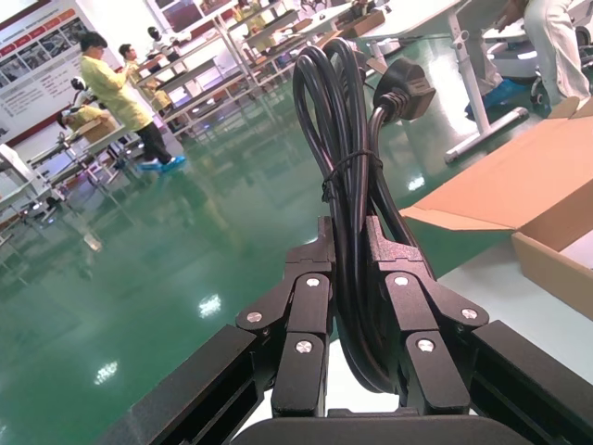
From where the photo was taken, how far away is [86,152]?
5.121 metres

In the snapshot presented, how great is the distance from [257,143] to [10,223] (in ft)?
11.170

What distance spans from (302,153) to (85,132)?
3.284m

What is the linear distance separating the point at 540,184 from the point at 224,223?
8.246 feet

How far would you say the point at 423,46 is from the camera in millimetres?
3960

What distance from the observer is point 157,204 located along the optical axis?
400.2cm

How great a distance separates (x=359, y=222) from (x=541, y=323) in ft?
0.845

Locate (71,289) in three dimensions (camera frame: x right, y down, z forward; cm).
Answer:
(-173.4, 52.3, 322.2)

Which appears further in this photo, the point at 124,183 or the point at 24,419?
the point at 124,183

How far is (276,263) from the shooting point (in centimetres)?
203.2

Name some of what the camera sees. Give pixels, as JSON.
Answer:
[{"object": "bundled black power cable", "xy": [351, 184]}]

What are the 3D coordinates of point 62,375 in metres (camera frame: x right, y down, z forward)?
(-1.232, 0.807, 2.190)

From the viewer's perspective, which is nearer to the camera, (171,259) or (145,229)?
(171,259)

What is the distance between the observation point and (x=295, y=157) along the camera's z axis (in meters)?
3.174

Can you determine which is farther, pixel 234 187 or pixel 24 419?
pixel 234 187

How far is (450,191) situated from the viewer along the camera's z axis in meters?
0.522

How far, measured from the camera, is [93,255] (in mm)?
3642

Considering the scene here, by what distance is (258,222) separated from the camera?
2.551 metres
